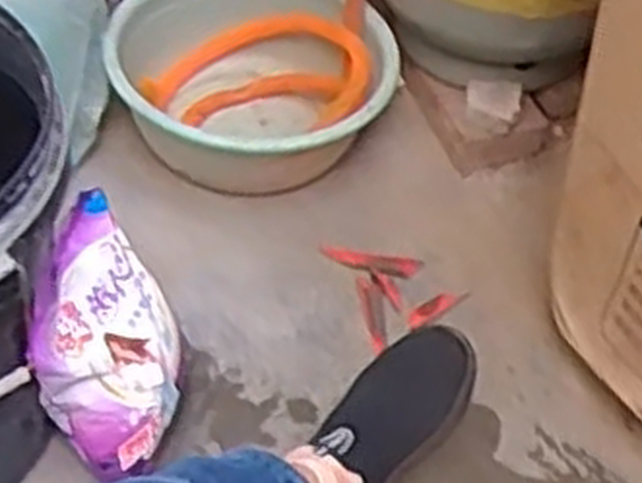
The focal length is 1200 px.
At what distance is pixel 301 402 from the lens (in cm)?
120.6

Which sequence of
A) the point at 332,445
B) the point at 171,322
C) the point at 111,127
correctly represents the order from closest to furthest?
the point at 332,445, the point at 171,322, the point at 111,127

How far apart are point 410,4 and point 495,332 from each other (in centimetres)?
39.5

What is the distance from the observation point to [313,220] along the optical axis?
1.388 metres

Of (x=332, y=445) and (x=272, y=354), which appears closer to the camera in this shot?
(x=332, y=445)

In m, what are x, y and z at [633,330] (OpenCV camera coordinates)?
(0.293, 0.084, 1.151)

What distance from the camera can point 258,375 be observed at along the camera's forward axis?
1227mm

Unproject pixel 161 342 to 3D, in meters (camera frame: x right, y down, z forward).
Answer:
(-0.148, 0.094, 1.114)

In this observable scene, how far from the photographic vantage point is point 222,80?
4.983 feet

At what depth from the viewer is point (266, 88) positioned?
147.7cm

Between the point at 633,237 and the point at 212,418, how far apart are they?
0.437 meters

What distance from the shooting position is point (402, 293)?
1.334m

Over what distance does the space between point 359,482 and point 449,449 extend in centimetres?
17.7

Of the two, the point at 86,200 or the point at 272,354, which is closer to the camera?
the point at 86,200

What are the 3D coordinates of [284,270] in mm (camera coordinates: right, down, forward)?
(-42, 32, 1344)

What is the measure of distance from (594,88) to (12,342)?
0.547 m

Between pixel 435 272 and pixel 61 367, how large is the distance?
486mm

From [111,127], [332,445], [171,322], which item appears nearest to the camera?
[332,445]

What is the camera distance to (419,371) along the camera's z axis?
1.079 m

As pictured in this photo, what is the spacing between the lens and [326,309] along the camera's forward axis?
1324 mm

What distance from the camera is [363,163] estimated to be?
144.0 centimetres

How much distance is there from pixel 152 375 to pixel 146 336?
0.036m
